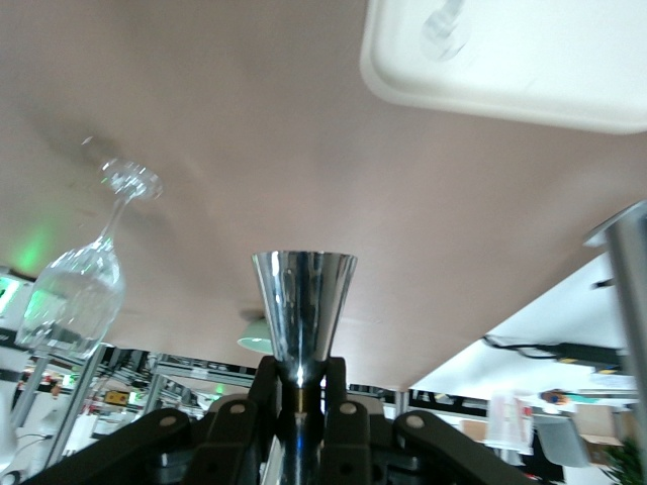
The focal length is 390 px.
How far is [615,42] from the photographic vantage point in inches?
9.29

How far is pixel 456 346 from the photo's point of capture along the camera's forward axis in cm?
86.2

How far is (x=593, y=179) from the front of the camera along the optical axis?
34.3 cm

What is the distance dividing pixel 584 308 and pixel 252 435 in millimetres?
647

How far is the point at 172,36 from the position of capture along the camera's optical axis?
0.28 metres

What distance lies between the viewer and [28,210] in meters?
0.55

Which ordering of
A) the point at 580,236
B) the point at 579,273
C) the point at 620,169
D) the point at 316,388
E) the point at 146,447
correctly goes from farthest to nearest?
the point at 579,273
the point at 580,236
the point at 620,169
the point at 316,388
the point at 146,447

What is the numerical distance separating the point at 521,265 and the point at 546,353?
0.40 metres

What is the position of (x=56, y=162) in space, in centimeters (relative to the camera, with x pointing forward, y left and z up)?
(43.6, 30.4, 9.5)

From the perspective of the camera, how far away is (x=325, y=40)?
262 millimetres

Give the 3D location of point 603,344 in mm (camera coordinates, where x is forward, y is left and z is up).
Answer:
(734, -523, -184)

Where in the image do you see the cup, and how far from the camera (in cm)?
(303,304), 13.5 cm

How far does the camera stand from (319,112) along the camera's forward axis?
1.046ft

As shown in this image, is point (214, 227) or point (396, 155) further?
point (214, 227)

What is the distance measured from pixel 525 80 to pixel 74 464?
0.31 m

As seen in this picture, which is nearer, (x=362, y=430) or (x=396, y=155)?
(x=362, y=430)

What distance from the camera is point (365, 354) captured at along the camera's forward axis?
3.432 feet

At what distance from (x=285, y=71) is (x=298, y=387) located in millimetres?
235
